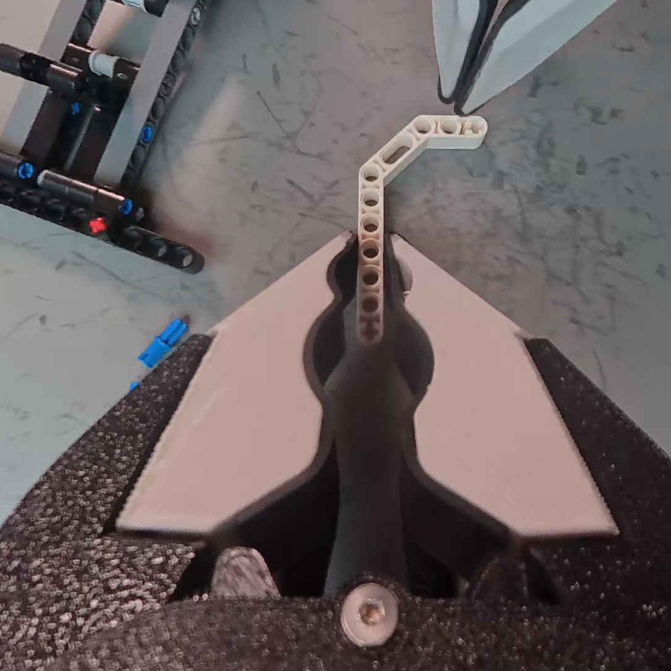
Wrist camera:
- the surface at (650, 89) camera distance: 6.0 in
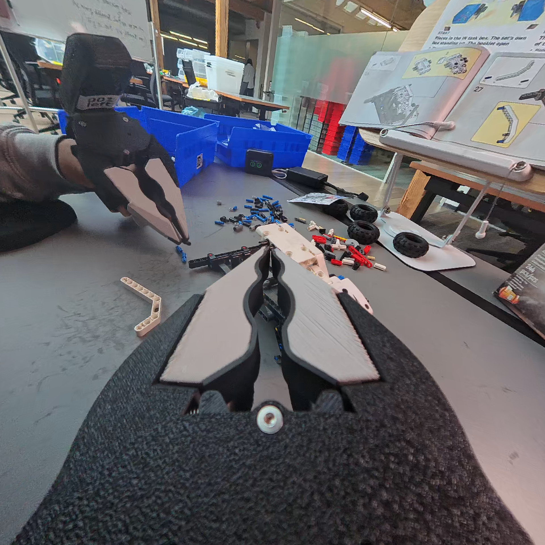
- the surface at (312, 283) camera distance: 4.0 in
